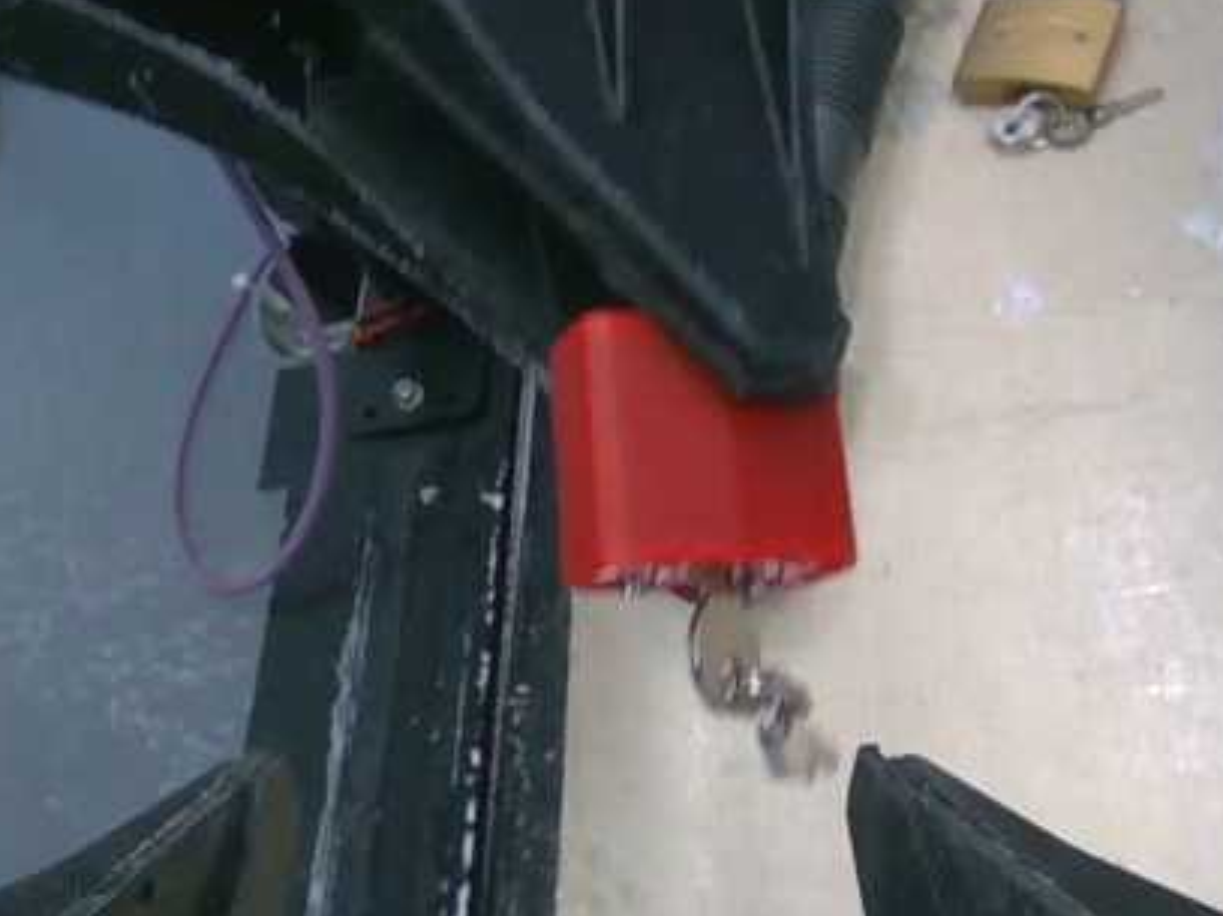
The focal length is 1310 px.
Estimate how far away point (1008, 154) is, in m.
0.52
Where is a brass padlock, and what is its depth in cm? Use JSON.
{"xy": [1050, 28], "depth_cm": 52.0}
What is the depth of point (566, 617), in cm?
51.6
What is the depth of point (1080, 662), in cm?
42.5
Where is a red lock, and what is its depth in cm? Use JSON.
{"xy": [695, 461], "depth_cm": 14.7}
